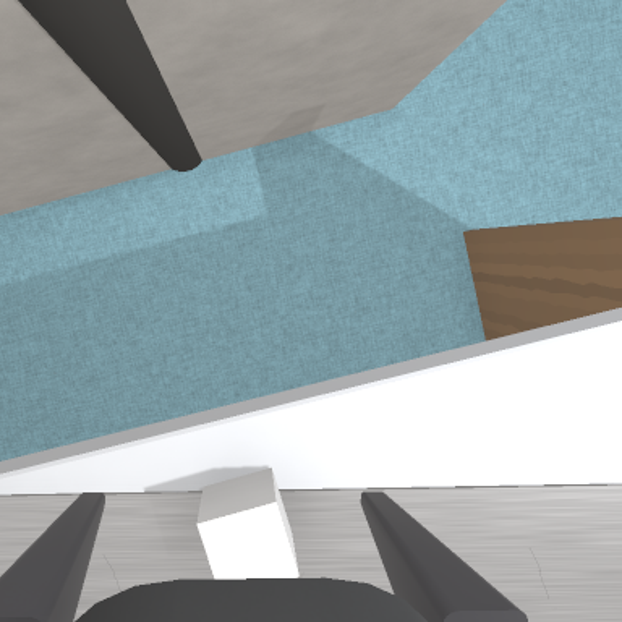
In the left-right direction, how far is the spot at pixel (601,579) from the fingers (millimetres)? 200 mm right
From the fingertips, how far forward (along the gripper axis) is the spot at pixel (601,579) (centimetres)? about 9.1 cm
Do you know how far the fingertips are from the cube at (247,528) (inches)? about 3.7 in
